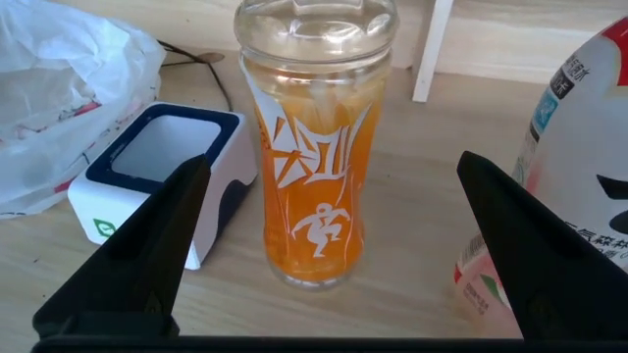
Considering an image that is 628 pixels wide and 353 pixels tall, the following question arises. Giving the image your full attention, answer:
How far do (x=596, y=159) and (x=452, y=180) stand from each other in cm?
20.9

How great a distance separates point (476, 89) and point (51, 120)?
1.794 feet

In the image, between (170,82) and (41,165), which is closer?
(41,165)

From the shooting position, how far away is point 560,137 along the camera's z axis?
0.119 metres

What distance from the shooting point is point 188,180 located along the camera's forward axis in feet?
0.339

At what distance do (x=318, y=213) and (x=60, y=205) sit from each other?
0.253 meters

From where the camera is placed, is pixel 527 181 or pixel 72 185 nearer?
pixel 527 181

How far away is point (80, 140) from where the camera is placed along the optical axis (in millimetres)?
302

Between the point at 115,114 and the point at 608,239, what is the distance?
378mm

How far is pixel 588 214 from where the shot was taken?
116mm

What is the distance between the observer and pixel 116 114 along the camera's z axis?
1.064 ft

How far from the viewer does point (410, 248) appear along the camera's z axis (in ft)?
0.841

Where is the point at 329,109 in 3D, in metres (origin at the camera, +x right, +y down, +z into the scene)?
(0.007, -0.026, 0.124)

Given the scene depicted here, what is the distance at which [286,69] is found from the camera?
0.114 m

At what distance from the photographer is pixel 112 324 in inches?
2.41

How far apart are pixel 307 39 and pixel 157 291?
0.088m

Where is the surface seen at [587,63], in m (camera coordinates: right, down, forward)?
(0.095, -0.039, 0.110)

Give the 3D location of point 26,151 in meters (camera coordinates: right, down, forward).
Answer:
(-0.246, -0.023, 0.280)

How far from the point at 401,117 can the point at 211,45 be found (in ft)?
1.200

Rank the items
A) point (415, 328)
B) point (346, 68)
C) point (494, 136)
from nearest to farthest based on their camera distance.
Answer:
point (346, 68) < point (415, 328) < point (494, 136)

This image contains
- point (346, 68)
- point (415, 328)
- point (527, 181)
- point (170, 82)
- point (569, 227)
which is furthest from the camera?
point (170, 82)

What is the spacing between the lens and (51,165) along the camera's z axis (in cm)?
28.5

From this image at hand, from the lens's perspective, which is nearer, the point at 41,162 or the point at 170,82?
the point at 41,162
